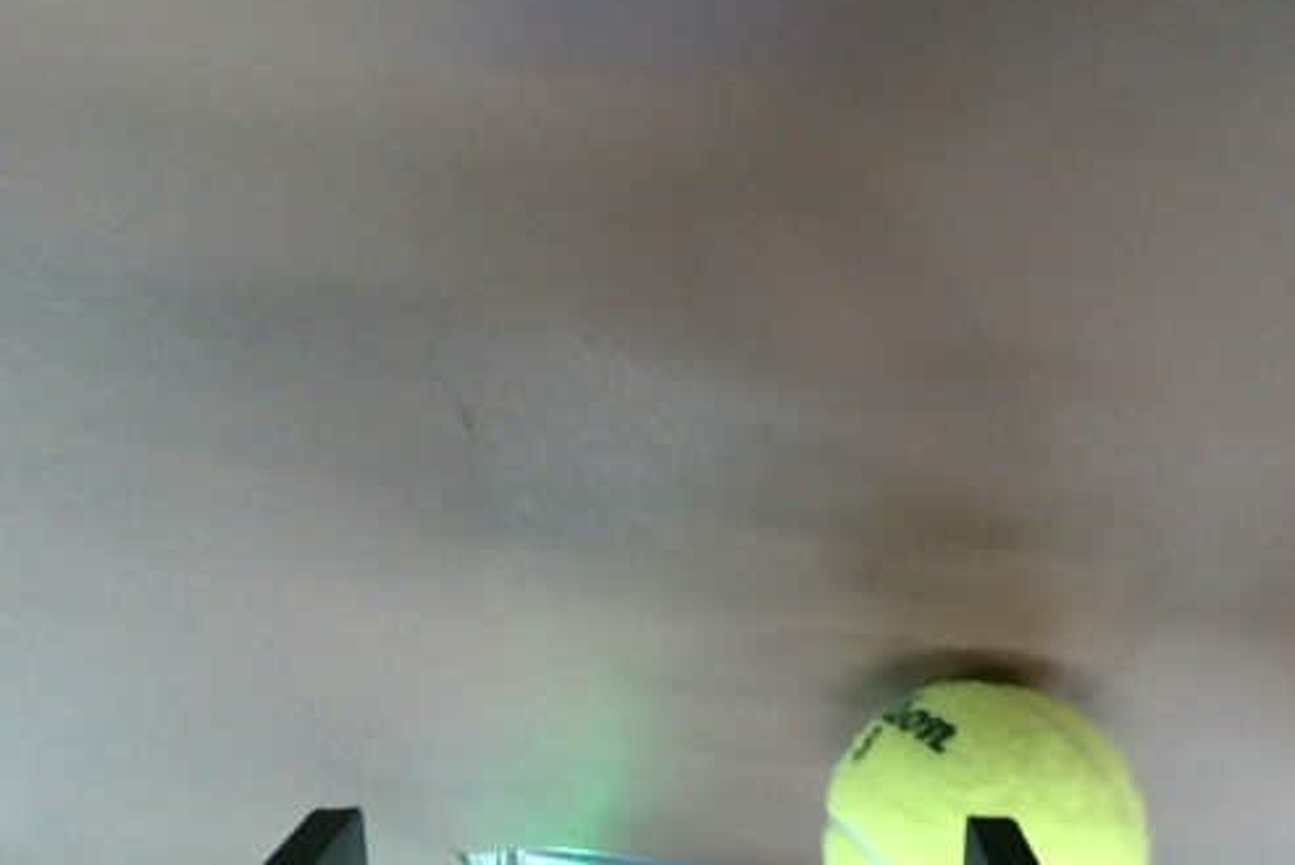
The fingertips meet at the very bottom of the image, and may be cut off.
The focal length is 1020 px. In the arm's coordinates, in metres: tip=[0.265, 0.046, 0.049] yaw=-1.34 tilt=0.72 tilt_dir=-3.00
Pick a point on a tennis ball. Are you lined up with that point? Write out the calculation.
Tennis ball: at (973, 748)
Going straight down, the gripper lands at: (705, 562)
Error right in the picture ≈ 0.054 m
Error up in the picture ≈ -0.020 m
Picture right, in the arm's axes = (cos(yaw), sin(yaw)) = (cos(-1.34), sin(-1.34)) = (0.229, -0.973)
Picture up, in the arm's axes = (-sin(yaw), cos(yaw)) = (0.973, 0.229)
Move = error right × picture right + error up × picture up = 0.054 × (0.229, -0.973) + (-0.020) × (0.973, 0.229) = (-0.007, -0.057) m
Target = tip + move = (0.265, 0.046) + (-0.007, -0.057) = (0.258, -0.011) m
Distance to move = √((-0.007)² + (-0.057)²) = 0.057 m
Lined up (within 0.02 m)? 0.057 ≥ 0.02, so no
